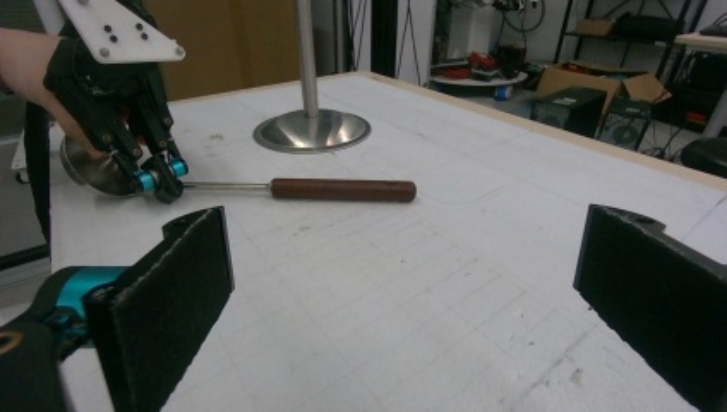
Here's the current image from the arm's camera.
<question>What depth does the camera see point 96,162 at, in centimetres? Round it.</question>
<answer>32 centimetres.</answer>
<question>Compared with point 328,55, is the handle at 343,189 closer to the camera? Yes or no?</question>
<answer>yes</answer>
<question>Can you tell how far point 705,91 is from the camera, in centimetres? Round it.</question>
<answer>Roughly 221 centimetres.</answer>
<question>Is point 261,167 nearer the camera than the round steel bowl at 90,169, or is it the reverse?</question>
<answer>Closer: the round steel bowl at 90,169</answer>
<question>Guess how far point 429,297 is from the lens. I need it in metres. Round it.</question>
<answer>About 0.23 metres.</answer>
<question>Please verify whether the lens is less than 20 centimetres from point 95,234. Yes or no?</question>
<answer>no</answer>
